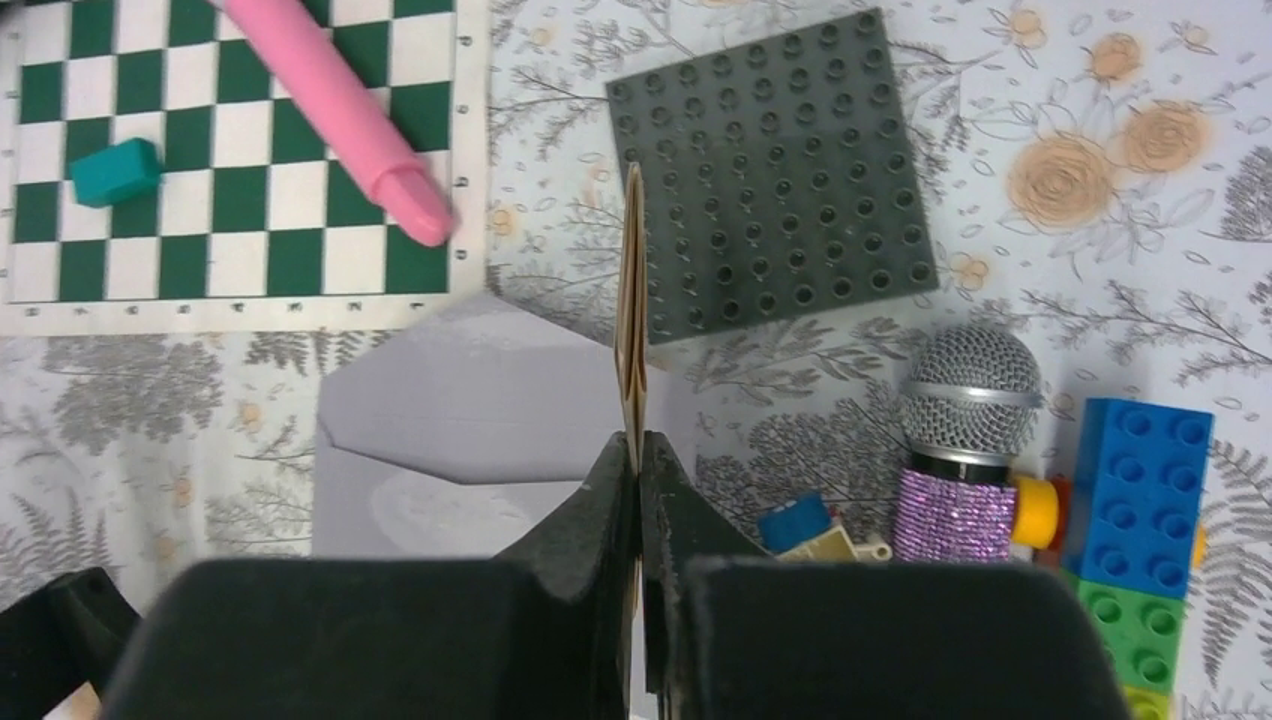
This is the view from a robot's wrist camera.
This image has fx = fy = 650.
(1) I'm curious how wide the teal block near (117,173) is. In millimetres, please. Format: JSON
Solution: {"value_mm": 28}
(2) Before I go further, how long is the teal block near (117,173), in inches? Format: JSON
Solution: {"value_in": 2.0}
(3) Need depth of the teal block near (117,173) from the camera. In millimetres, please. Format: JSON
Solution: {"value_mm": 363}
